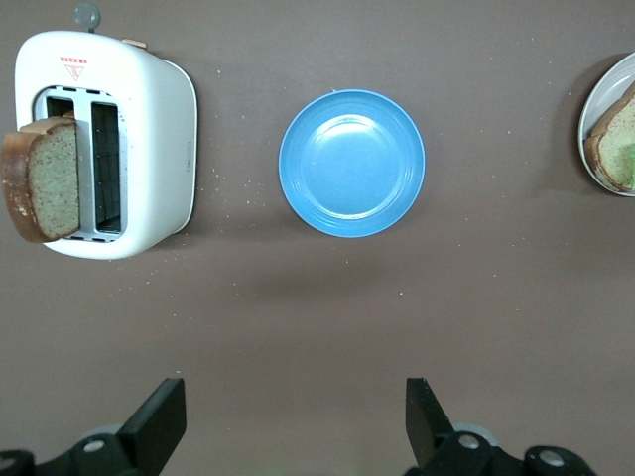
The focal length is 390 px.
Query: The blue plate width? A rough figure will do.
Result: 197 mm
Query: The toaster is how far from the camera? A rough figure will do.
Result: 364 mm
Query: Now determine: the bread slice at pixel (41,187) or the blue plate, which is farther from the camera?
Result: the blue plate
